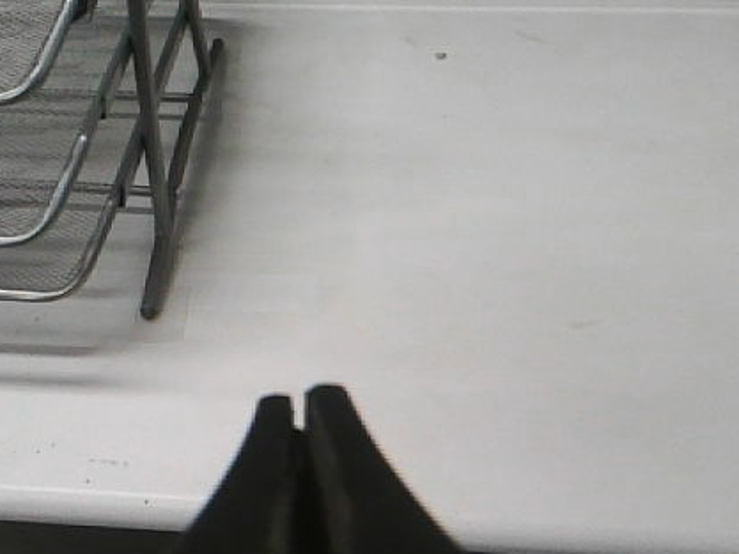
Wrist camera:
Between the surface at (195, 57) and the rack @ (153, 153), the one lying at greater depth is the surface at (195, 57).
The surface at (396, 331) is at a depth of 49.2 cm.
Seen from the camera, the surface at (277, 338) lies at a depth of 48.7 cm.
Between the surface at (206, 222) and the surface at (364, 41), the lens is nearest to the surface at (206, 222).
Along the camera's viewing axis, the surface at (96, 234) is 44.6 cm out.
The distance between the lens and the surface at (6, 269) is 50.6 cm.
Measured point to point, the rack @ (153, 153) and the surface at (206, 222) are 7.3 cm apart.
